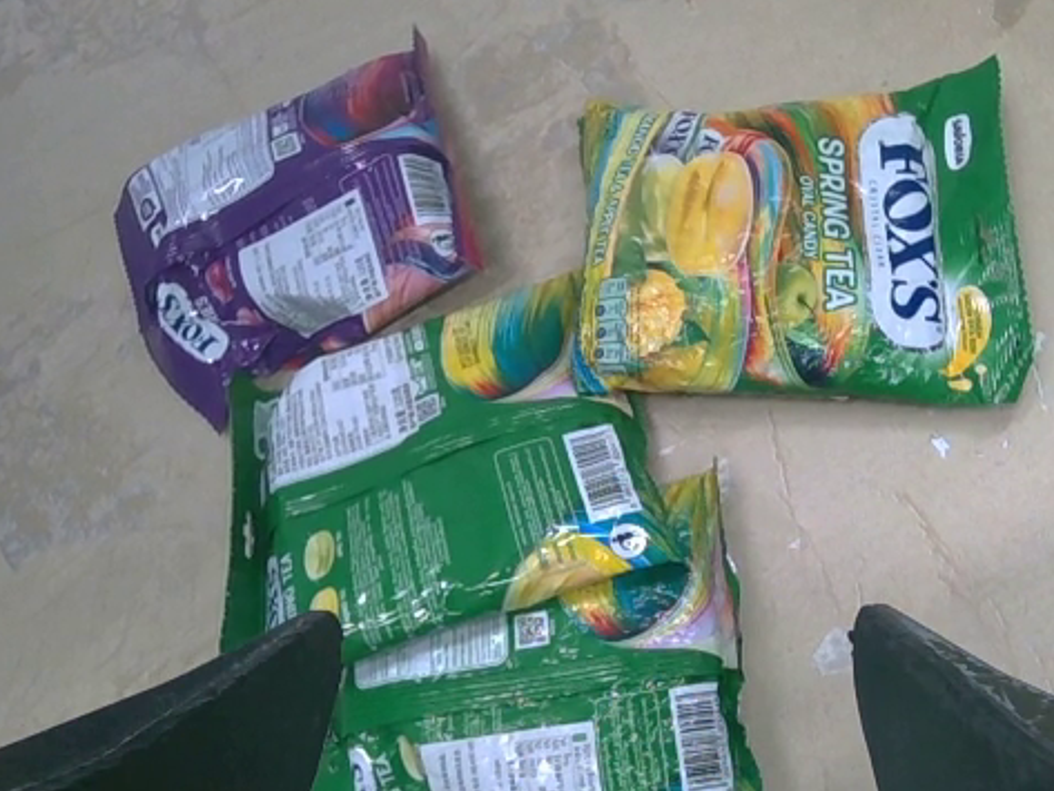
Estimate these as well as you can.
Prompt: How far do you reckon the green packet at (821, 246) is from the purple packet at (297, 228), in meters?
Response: 0.21 m

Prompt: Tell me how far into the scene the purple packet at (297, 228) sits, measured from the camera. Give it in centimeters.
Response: 35 cm

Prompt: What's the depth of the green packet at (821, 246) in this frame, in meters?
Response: 0.31 m

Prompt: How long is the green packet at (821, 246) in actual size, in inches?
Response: 6 in

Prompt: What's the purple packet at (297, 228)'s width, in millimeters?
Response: 147 mm

